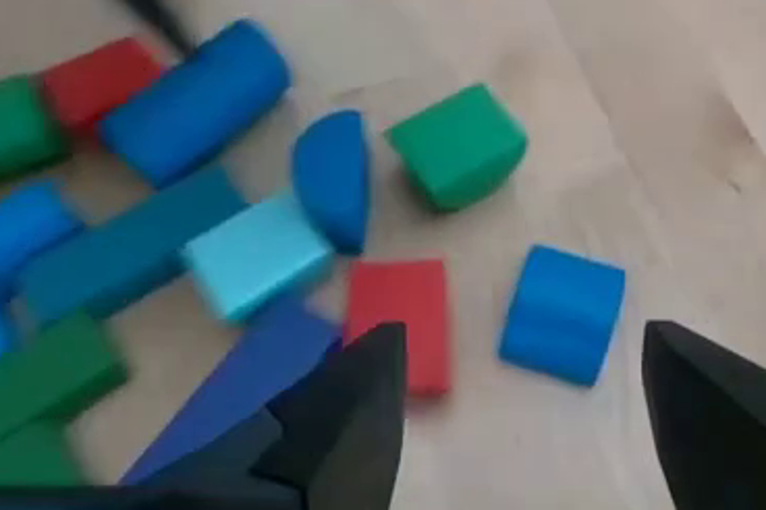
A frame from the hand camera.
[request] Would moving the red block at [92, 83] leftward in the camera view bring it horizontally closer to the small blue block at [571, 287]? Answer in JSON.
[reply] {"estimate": "no"}
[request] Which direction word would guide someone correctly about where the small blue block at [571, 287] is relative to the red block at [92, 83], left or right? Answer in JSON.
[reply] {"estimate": "right"}
